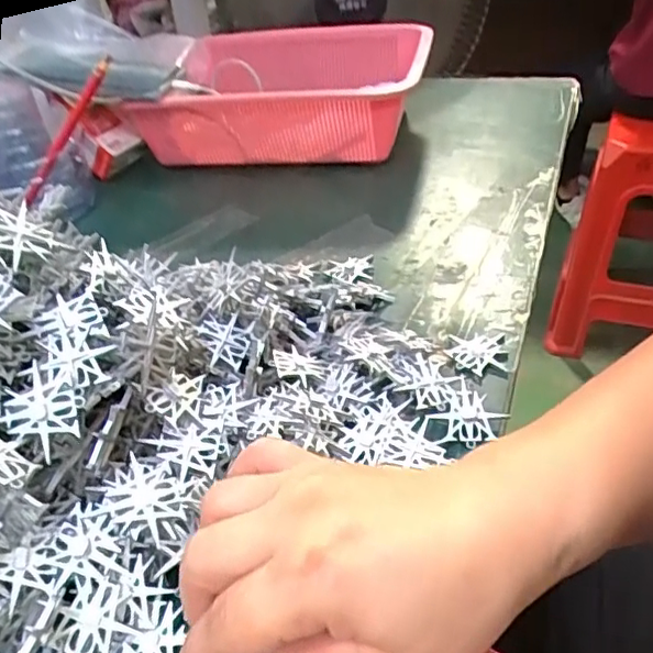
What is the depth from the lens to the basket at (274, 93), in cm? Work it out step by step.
Edge pixels: (114, 109), (404, 105)
Actual size across the view ~ 30.1 cm
Size in the image = sqrt((404 - 114)**2 + (109 - 105)**2) = 290 px
Focal length ~ 630 px
Distance from the camera = focal length * actual size / size in the image = 630 * 30.1 / 290 = 65.4 cm
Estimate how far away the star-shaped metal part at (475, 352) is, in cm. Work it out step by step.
Edge pixels: (444, 352), (508, 352)
Actual size across the view ~ 3.8 cm
Size in the image = 508 - 444 = 64 px
Distance from the camera = focal length * actual size / size in the image = 630 * 3.8 / 64 = 37.4 cm
